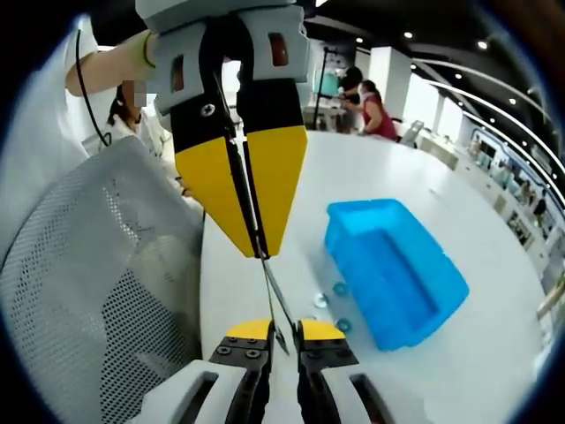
> is the camera less than 1000 millimeters away from the desk at pixel column 415, row 176
Reply YES or NO.
YES
> Of the blue container at pixel column 397, row 265 and pixel column 155, row 343, which lies nearer to the camera?
Pixel column 155, row 343
> Let me know whether pixel column 344, row 124 is farther from the camera than 900 millimeters. Reply YES or NO.
YES
> How far is pixel column 401, row 177 from the blue container at pixel column 397, row 265? Roughly is fine.
355 millimeters
> Compare the depth of pixel column 265, row 373 and pixel column 401, row 177. Which is farther?
Pixel column 401, row 177
> What's the depth to pixel column 423, row 210? Roughly is fine.
327 millimeters
